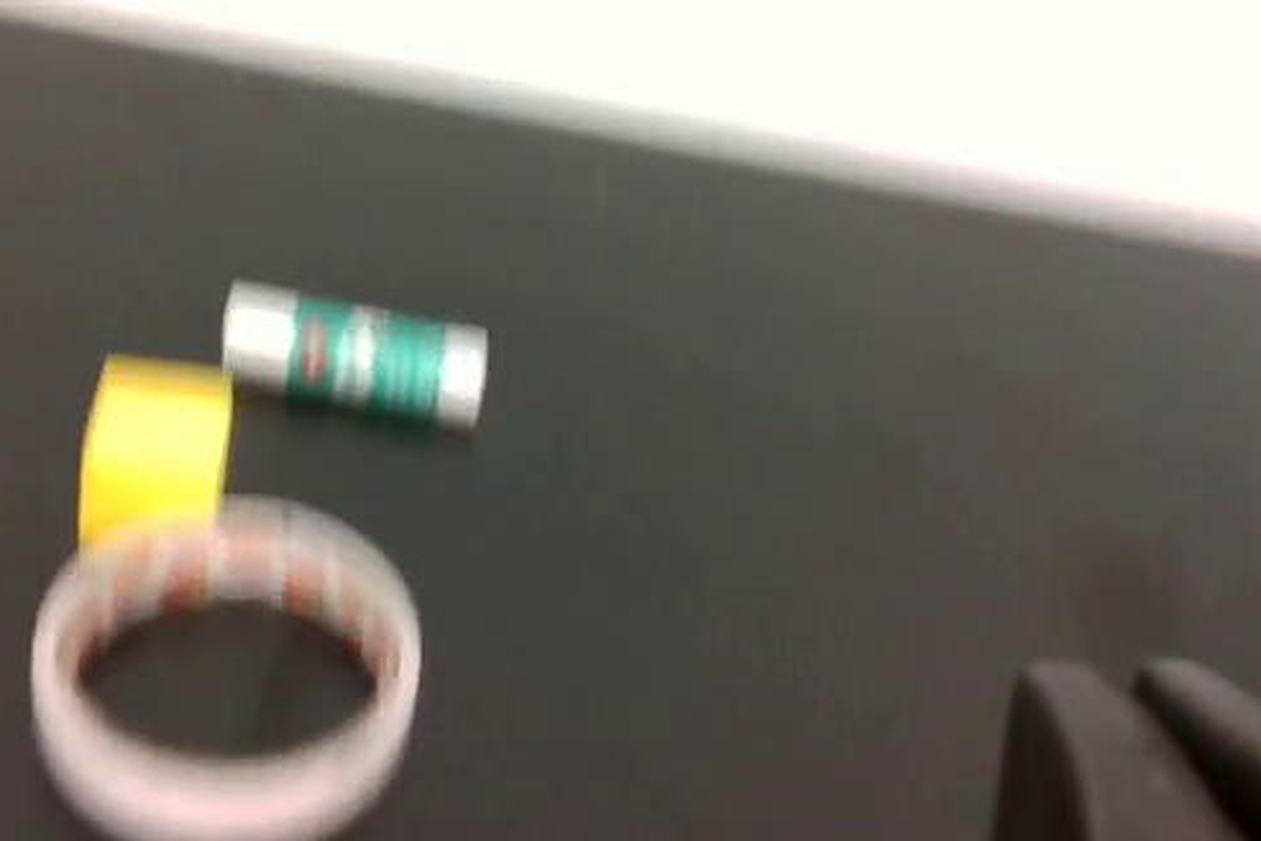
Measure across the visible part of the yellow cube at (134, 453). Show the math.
True size ~ 3.7 cm
Edge pixels: (84, 448), (226, 464)
Apparent size = sqrt((226 - 84)**2 + (464 - 448)**2) = 143 px
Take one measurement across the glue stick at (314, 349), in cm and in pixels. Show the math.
True size ~ 8.5 cm
Edge pixels: (222, 331), (483, 383)
Apparent size = sqrt((483 - 222)**2 + (383 - 331)**2) = 266 px
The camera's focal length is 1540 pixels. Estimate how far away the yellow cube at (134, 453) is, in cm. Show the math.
Depth = focal length * true size / apparent size = 1540 * 3.7 / 143 = 39.8 cm
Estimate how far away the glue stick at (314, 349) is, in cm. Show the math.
Depth = focal length * true size / apparent size = 1540 * 8.5 / 266 = 49.2 cm
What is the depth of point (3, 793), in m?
0.363
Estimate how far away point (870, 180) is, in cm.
68.4
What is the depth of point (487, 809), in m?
0.383
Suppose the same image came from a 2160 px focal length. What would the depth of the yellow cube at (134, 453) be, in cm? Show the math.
Depth = focal length * true size / apparent size = 2160 * 3.7 / 143 = 55.9 cm
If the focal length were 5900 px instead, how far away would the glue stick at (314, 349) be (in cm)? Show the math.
Depth = focal length * true size / apparent size = 5900 * 8.5 / 266 = 188.5 cm
